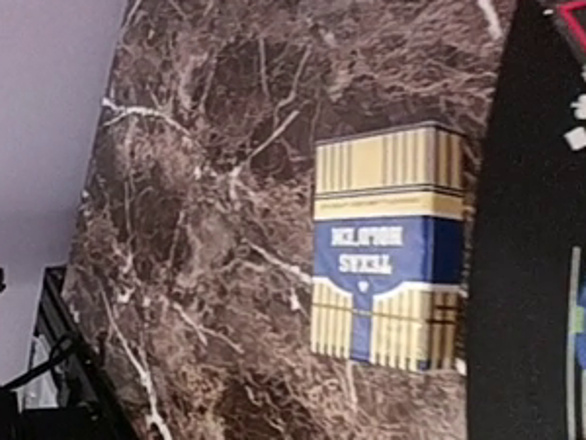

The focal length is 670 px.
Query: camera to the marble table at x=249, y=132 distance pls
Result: Around 36.9 cm.
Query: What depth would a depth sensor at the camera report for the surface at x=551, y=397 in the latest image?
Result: The depth is 20.7 cm.
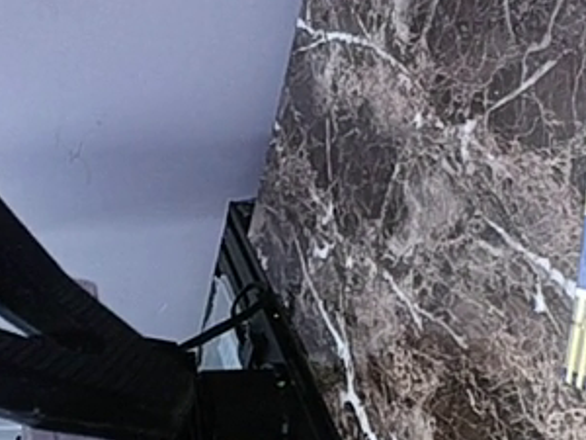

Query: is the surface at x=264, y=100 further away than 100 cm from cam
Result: No
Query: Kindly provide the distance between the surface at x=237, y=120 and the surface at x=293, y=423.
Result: ~26.5 cm
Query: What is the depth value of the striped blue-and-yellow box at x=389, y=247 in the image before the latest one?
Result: Looks like 25.0 cm.
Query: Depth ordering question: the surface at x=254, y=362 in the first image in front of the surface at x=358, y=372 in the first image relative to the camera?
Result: No
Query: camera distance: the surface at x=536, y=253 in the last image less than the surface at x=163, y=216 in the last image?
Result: Yes
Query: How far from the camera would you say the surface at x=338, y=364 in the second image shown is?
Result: 41.2 cm or so.
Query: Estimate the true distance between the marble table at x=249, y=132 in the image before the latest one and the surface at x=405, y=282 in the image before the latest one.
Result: Close to 15.8 cm.
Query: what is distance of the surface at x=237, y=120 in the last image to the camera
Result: Maybe 57.5 cm.
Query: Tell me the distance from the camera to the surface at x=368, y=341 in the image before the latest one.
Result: Approximately 25.5 cm.
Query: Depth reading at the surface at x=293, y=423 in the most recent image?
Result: 44.2 cm.
